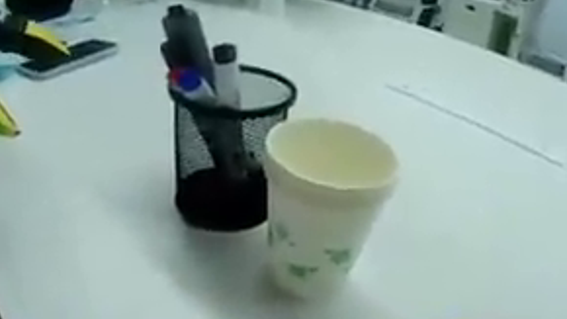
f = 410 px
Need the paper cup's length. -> 10.2 cm
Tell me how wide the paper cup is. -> 5.9 cm
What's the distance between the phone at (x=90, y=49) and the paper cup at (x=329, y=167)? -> 51.3 cm
